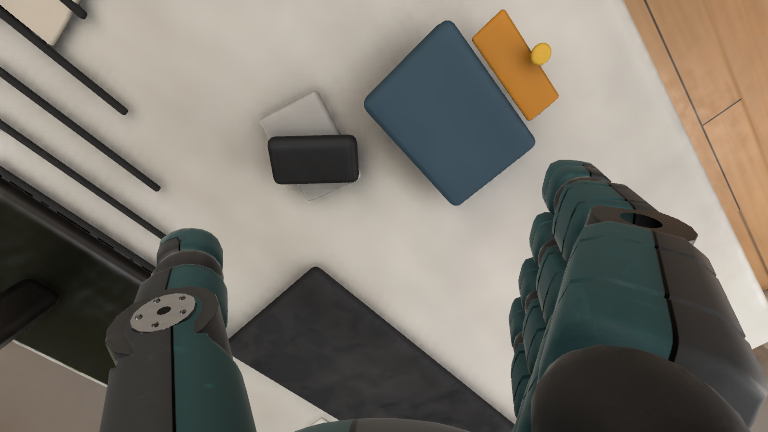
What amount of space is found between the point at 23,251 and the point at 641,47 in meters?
0.706

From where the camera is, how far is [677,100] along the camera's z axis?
1047 millimetres

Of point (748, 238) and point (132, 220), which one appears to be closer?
point (132, 220)

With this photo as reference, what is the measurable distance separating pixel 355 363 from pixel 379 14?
0.438 meters

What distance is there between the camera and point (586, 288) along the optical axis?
0.198ft

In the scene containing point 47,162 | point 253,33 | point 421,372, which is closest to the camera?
point 253,33

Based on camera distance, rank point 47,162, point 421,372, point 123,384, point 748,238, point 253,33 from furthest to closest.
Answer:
point 748,238
point 421,372
point 47,162
point 253,33
point 123,384

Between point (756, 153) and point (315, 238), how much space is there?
1629mm

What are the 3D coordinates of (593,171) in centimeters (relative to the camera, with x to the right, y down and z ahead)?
(9.0, -1.9, 13.5)

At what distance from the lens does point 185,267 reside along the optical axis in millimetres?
129

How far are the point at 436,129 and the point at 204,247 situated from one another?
0.211 meters

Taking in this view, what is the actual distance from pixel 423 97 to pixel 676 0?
3.858 ft

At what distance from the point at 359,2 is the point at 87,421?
1224 millimetres

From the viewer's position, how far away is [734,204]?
48.09 inches

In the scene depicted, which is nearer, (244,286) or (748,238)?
(244,286)

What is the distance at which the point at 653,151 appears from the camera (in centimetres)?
35.4

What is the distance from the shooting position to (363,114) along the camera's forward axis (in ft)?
1.076

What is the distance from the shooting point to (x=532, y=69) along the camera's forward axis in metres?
0.265

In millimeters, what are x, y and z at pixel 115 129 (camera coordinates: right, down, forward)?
(-279, -90, 327)

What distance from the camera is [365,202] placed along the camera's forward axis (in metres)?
0.371

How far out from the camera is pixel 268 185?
358 mm

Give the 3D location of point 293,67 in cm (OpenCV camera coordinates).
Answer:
(-8.8, -14.5, 30.7)

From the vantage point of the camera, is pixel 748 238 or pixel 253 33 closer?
pixel 253 33
